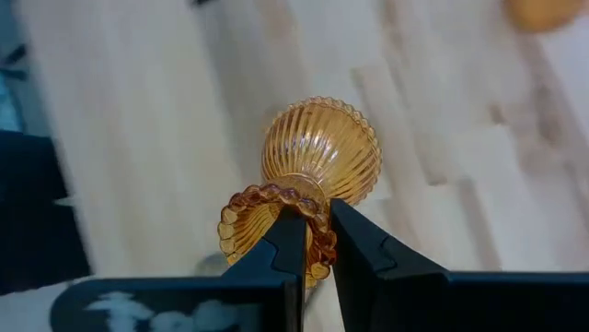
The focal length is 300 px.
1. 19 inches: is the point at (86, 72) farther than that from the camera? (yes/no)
No
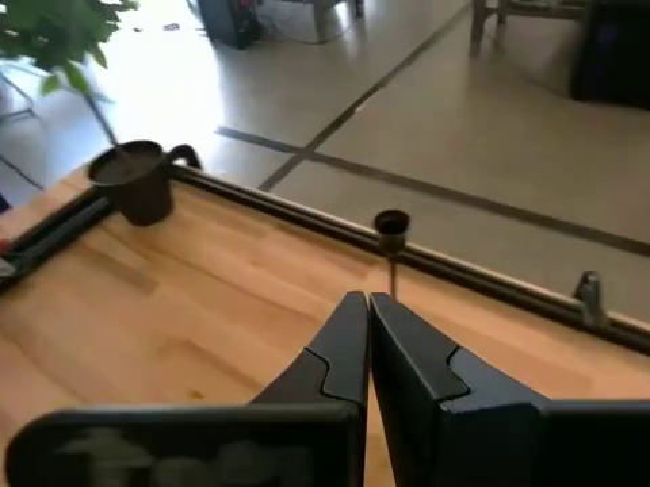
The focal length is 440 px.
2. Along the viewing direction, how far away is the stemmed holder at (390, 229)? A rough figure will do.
14 inches
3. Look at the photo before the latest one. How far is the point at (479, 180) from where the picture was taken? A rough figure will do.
13 inches
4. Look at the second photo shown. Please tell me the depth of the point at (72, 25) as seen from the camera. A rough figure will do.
18 inches
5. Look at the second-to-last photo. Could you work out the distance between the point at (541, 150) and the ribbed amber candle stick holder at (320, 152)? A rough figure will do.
11 inches
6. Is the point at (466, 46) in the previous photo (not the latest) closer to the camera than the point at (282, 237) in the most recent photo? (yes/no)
Yes
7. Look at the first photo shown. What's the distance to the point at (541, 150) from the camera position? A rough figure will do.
12 inches
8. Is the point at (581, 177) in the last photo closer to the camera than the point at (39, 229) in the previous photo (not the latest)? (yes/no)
No
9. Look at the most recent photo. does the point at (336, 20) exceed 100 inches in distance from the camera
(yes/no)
Yes
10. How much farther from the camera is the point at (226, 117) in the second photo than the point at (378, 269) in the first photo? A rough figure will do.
105 inches
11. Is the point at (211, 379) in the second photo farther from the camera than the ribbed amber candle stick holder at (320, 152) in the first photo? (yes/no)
Yes
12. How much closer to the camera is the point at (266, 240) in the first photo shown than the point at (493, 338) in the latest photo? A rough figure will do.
17 inches
